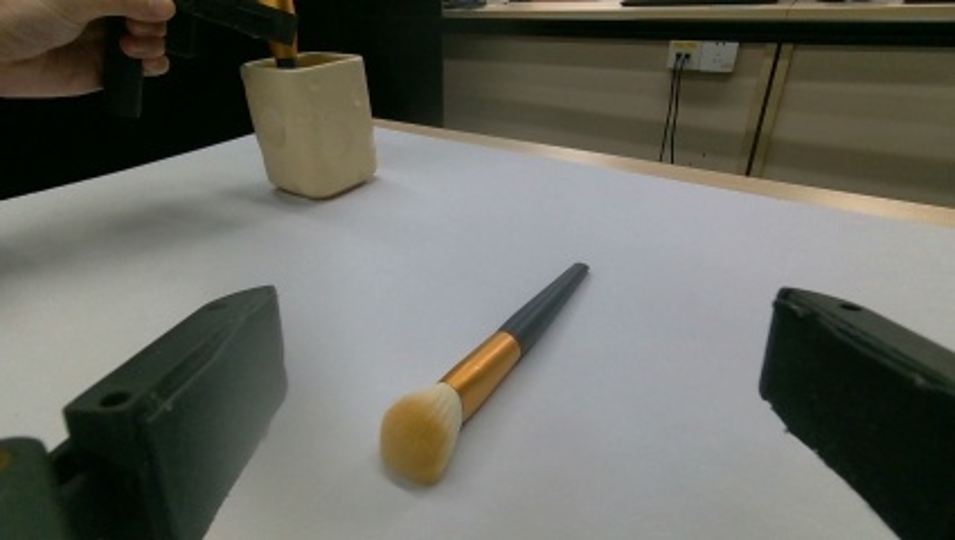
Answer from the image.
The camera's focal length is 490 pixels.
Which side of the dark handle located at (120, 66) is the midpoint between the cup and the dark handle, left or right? Right
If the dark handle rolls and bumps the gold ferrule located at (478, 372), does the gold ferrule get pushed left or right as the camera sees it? Right
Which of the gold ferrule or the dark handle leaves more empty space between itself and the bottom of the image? The dark handle
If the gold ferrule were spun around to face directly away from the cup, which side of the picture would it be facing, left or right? Right
